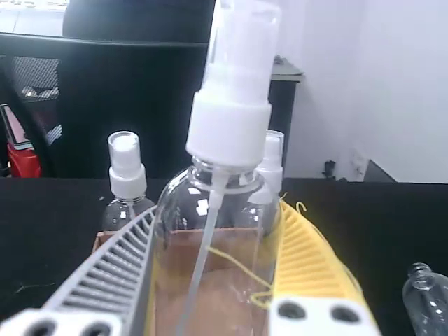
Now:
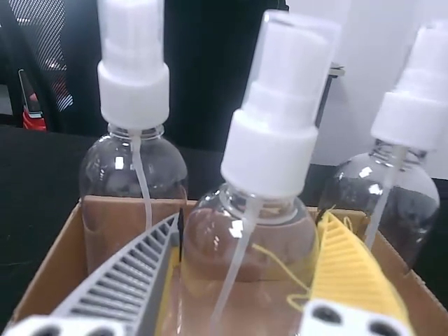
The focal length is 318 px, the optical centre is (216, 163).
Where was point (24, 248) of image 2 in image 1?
[57, 278]
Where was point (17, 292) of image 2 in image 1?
hidden
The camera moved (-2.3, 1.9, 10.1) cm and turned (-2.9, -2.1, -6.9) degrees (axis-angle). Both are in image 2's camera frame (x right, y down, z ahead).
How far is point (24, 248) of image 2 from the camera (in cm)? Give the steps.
In image 1: (57, 278)
Lens distortion: small
With the camera's turn undone = (57, 278) rotated by (2.9, 2.1, 6.9) degrees = (62, 240)
Parallax in x = 62 − 24 = 38 px
Pixels from centre = 62 − 216 = -154 px
Depth = (focal length × move right − pixels from centre × move ahead) ÷ parallax = (318 × (-2.3) − (-154) × 10.1) ÷ 38 = (-731.4 − (-1555.4)) ÷ 38 = 824 ÷ 38 = 21.7 cm
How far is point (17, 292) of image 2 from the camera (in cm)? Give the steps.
In image 1: hidden, so can't triangulate
Depth ≈ 18.2 cm
